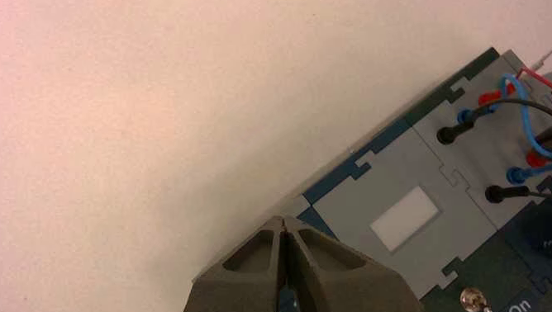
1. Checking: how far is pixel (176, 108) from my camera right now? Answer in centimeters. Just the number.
35.4
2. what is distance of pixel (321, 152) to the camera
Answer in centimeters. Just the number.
35.8
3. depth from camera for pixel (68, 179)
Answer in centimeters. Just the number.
33.1
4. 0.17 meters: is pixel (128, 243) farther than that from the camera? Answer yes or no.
Yes.
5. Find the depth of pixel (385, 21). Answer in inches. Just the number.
15.4
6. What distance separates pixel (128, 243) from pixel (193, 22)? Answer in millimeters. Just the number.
233
